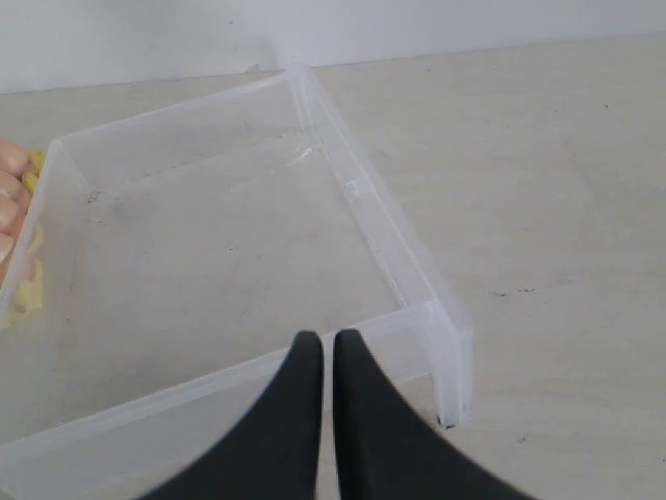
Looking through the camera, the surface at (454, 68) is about 60 centimeters away.
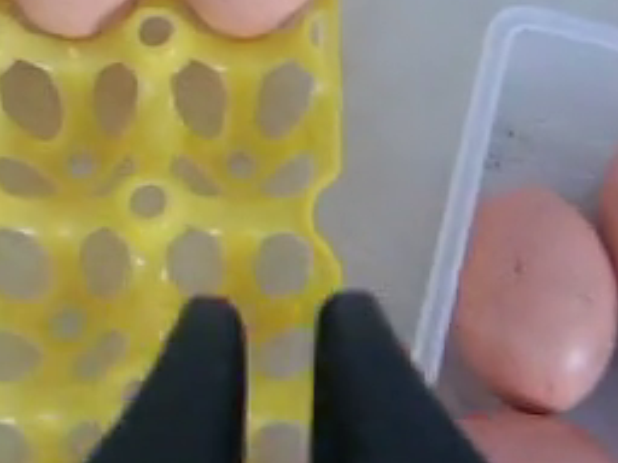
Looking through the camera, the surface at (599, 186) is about 35 centimeters away.
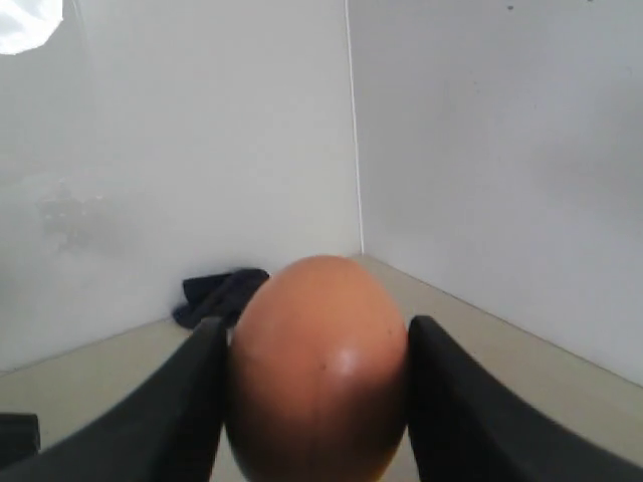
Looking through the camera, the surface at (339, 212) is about 93 centimeters away.
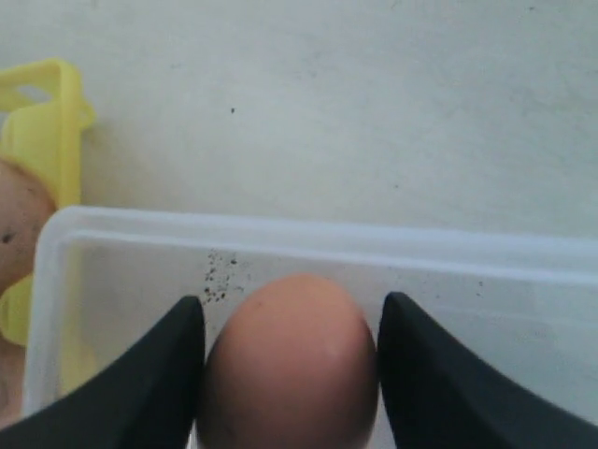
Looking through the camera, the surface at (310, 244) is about 8 centimeters away.
